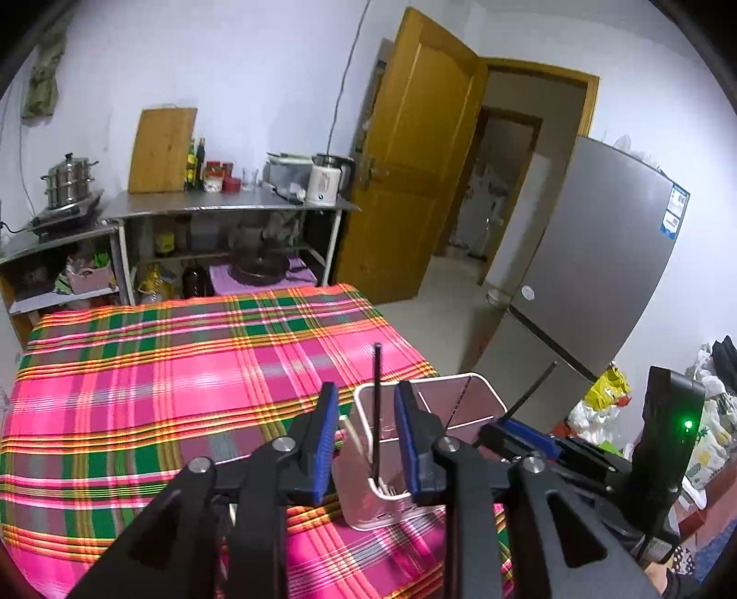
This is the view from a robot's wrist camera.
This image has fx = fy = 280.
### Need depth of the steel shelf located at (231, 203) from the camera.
40.2 inches

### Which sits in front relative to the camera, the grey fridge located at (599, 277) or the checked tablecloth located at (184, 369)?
the checked tablecloth

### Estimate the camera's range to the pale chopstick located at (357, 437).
8.8 inches

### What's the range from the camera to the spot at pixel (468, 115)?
56.4 inches

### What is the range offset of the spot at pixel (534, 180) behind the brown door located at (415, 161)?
27.4 inches

